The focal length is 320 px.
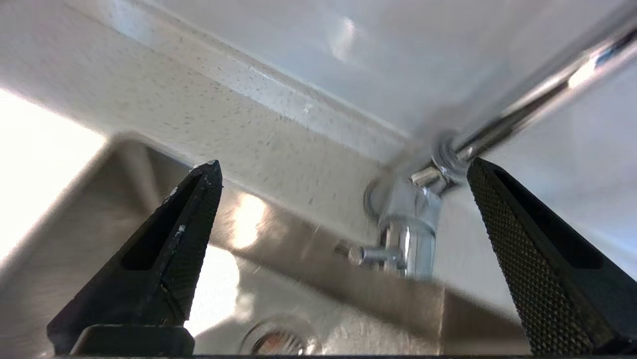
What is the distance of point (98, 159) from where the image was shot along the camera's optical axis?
28.2 centimetres

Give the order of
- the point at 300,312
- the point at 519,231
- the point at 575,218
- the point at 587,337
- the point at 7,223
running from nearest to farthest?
the point at 587,337 < the point at 519,231 < the point at 7,223 < the point at 575,218 < the point at 300,312

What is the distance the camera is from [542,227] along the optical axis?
8.4 cm

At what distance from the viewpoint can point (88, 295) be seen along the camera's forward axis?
65 millimetres

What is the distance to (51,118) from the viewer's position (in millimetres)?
273

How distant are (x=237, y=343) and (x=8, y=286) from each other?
273 millimetres

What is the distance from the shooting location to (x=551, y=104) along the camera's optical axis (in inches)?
5.11

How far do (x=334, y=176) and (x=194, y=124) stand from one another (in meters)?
0.148

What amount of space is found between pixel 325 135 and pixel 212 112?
12.0cm

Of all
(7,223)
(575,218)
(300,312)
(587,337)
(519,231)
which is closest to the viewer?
(587,337)

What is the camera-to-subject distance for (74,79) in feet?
0.963

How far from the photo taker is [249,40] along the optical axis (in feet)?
0.942

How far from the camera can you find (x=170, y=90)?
32.1cm

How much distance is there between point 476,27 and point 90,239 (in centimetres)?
40.3

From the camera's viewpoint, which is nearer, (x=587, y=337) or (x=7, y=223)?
(x=587, y=337)

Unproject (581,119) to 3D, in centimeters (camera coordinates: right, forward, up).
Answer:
(20.9, 25.4, 5.2)

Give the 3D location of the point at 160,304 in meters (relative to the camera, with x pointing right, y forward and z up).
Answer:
(-0.035, 0.070, -0.026)

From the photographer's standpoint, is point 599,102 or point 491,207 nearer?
point 491,207

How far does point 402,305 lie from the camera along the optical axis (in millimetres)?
428

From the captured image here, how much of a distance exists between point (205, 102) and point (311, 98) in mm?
109

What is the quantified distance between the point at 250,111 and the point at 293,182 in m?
0.089

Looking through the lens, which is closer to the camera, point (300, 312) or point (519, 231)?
point (519, 231)

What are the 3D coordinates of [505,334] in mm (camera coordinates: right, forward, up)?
(228, 389, -184)
